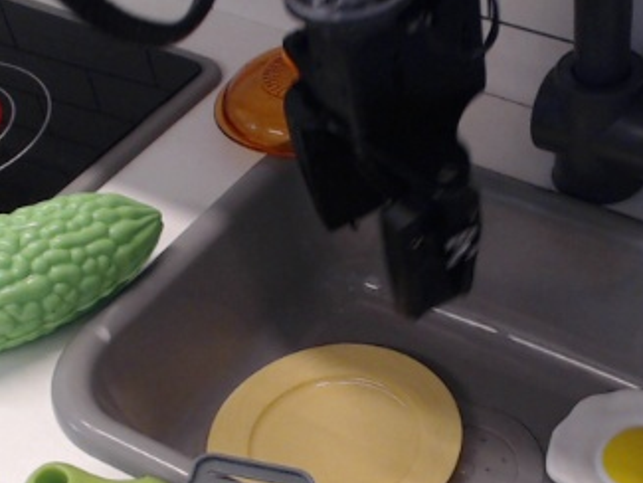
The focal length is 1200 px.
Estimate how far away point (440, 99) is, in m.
0.371
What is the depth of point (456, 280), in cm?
40.3
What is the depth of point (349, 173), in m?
0.426
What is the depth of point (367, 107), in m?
0.357
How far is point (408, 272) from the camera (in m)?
0.376
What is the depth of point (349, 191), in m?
0.431
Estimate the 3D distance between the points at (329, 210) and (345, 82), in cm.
8.5
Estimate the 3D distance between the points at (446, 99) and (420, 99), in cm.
1.0
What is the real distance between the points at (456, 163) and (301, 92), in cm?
8.0
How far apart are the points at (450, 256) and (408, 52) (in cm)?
6.1
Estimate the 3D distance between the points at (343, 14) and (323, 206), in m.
0.109
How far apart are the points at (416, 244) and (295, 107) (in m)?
0.072
